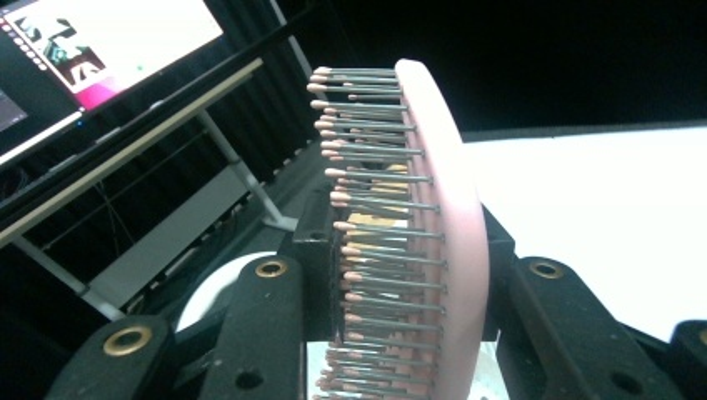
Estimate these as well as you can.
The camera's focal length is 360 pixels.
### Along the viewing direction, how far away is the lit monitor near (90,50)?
Around 123.2 centimetres

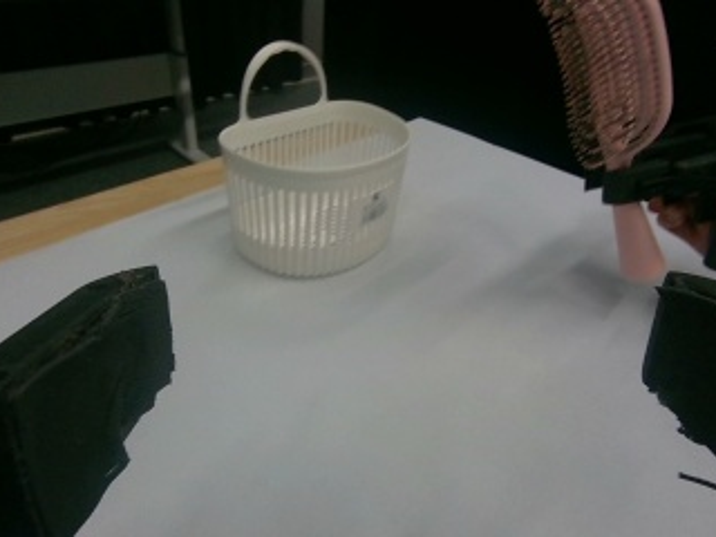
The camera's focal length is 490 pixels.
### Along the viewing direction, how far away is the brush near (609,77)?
Around 27.7 centimetres

